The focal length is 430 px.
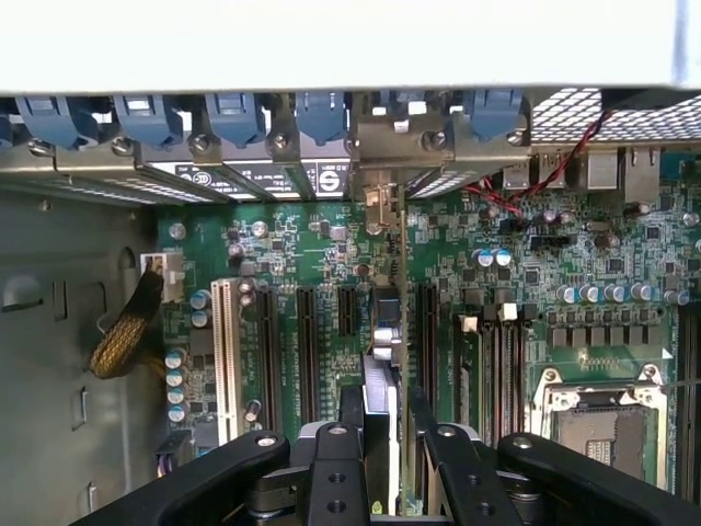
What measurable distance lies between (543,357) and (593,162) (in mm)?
102

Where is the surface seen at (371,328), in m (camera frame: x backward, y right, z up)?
(-0.214, 0.011, -0.030)

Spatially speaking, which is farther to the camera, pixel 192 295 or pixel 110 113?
pixel 192 295

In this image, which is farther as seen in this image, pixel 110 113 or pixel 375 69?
pixel 110 113

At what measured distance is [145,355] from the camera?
209mm

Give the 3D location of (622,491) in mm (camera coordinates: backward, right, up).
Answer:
(-80, 51, -42)

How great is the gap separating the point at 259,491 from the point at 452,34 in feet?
0.32

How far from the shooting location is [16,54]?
0.07 m

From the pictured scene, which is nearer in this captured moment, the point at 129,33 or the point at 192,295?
the point at 129,33

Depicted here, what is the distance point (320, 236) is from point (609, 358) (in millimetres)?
168

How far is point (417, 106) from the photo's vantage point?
11.1cm

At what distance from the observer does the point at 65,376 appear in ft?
0.51

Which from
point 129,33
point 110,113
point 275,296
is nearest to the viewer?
point 129,33

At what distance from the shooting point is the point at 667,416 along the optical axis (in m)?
0.23

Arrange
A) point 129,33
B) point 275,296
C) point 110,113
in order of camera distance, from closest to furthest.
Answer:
1. point 129,33
2. point 110,113
3. point 275,296

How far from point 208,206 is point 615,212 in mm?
212

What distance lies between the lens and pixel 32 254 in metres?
0.14

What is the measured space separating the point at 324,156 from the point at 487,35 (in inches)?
2.09

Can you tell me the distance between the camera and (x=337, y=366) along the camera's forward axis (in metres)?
0.23

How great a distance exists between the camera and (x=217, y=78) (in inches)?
2.69

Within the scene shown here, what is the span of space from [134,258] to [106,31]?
16.3 centimetres

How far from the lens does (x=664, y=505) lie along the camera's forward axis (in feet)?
0.25

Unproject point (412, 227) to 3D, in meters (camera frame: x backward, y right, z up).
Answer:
(-0.223, 0.032, 0.021)
